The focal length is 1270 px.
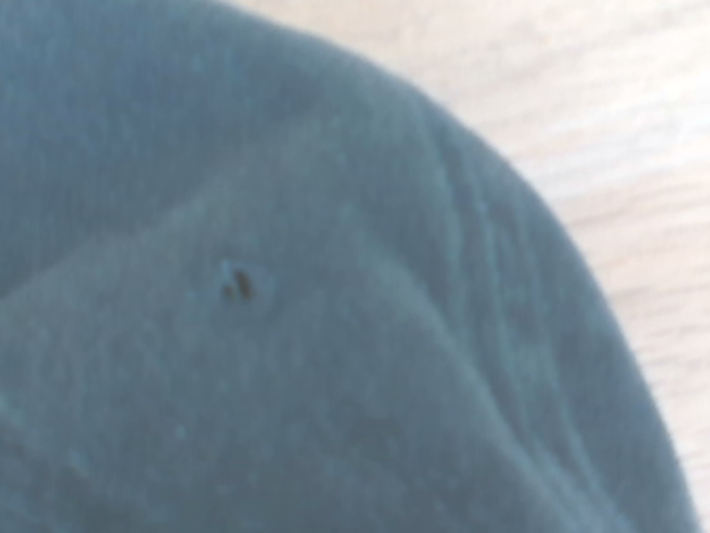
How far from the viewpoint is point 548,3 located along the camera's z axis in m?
0.211

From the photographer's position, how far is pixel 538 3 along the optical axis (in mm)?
210

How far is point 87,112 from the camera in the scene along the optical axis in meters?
0.173

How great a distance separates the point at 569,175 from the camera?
20.9 cm

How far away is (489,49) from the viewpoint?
0.683 ft

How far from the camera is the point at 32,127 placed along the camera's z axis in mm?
172

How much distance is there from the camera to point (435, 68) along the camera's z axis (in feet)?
0.677

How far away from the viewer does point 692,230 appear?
212mm

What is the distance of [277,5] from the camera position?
20.2 centimetres
